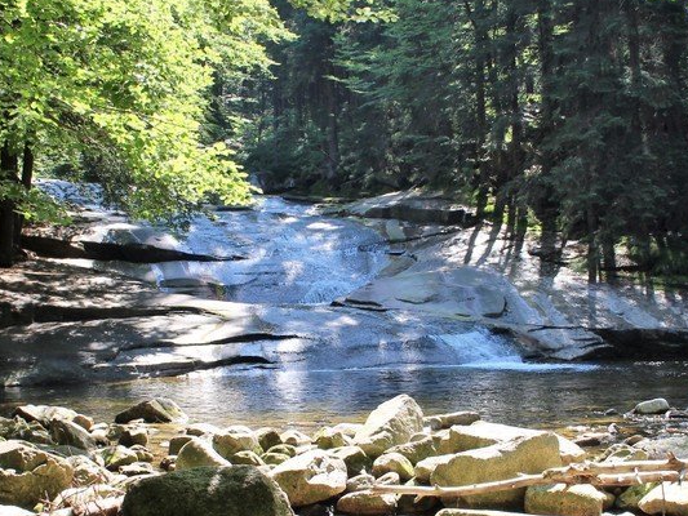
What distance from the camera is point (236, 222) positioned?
27.4 metres

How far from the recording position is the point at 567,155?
882 inches

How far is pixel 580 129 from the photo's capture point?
20723 mm

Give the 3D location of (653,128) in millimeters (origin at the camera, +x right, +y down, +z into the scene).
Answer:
(8924, -3715, 22846)

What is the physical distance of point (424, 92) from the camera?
28.4 m

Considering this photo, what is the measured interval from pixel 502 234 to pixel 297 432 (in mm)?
16428

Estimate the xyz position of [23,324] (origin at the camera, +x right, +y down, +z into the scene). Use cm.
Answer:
(-663, 139, 1637)

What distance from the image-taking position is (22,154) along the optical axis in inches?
765

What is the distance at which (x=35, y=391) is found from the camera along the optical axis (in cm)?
1336

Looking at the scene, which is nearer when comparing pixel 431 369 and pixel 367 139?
pixel 431 369

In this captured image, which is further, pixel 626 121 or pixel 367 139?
pixel 367 139

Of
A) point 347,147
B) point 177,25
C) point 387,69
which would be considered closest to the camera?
point 177,25

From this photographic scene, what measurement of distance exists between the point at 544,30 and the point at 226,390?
16815 millimetres

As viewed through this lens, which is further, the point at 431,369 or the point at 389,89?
the point at 389,89

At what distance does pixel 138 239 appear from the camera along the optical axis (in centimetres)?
2186

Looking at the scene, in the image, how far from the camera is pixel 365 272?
2285 cm

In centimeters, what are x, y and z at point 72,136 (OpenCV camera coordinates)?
(-257, -115, 758)

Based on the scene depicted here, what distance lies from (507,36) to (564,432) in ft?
61.2

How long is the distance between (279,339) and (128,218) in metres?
8.86

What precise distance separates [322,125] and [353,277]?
20688 mm

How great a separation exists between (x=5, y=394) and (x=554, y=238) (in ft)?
52.2

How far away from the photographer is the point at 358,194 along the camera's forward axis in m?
35.3

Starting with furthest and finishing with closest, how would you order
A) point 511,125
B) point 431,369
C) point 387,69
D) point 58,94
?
point 387,69 → point 511,125 → point 431,369 → point 58,94
